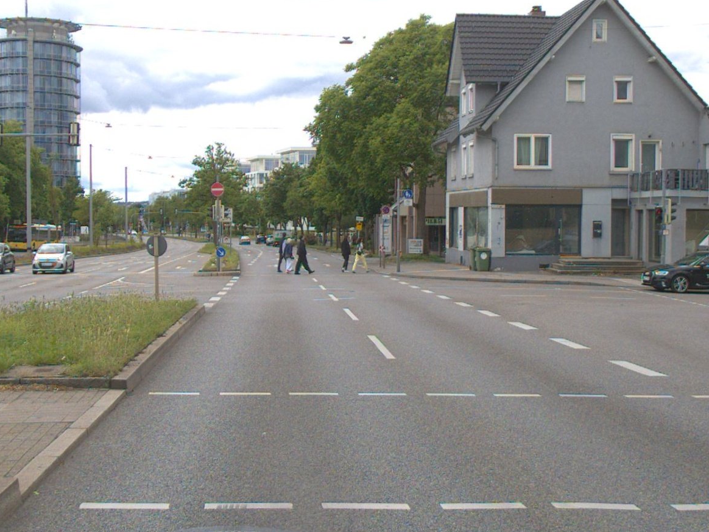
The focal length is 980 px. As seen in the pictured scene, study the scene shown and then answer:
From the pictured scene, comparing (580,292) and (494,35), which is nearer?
(580,292)

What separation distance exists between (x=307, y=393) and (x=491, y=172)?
1394 inches

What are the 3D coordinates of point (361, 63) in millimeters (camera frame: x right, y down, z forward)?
(437, -12540, 63627)

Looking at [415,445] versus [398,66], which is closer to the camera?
[415,445]

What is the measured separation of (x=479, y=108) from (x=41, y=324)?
36604 millimetres

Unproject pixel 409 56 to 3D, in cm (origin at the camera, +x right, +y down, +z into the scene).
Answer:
(340, -1232, 6057)

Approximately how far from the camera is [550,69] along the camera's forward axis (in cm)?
4409

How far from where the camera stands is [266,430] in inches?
315

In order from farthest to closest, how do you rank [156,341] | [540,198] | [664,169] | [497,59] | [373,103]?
1. [373,103]
2. [497,59]
3. [540,198]
4. [664,169]
5. [156,341]

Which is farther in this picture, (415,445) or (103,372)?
(103,372)

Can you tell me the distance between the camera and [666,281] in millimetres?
34899

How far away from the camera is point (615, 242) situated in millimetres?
45142

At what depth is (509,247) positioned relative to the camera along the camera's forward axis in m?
44.5

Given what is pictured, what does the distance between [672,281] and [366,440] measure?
29228 millimetres

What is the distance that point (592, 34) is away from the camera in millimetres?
44147

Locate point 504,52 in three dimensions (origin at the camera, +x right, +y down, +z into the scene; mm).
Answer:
(7218, -9843, 47755)

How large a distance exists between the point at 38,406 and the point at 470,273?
33.9 meters

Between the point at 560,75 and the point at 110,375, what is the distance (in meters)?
37.4

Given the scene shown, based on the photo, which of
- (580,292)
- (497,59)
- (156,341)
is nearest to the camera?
(156,341)

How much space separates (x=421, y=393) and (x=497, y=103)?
35190 mm

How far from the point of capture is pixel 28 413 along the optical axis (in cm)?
835

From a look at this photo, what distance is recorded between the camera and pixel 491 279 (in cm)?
3789

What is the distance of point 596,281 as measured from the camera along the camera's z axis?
3718cm
